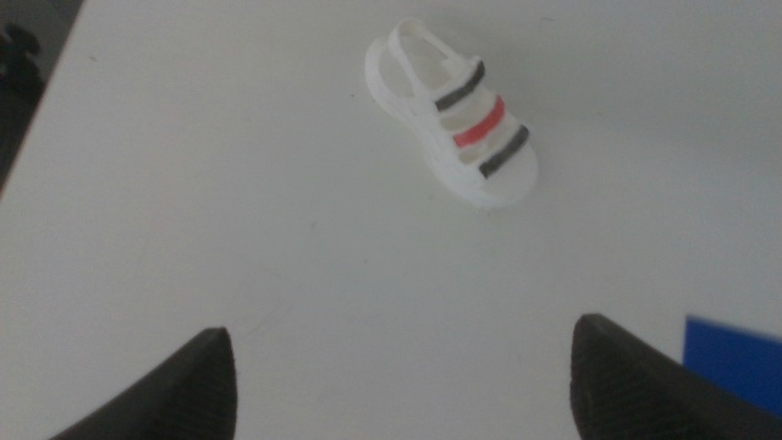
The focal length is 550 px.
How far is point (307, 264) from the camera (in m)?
0.313
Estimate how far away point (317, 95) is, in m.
0.341
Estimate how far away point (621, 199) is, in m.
0.350
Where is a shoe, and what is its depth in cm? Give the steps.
Pixel: (455, 113)
Edge pixels: (390, 32), (522, 196)
Size in pixels = √((522 - 390)² + (196 - 32)²) = 211 px
True size ≈ 12.6 cm
Distance from the camera = focal length × true size / size in pixels = 550 × 12.6 / 211 = 32.8 cm
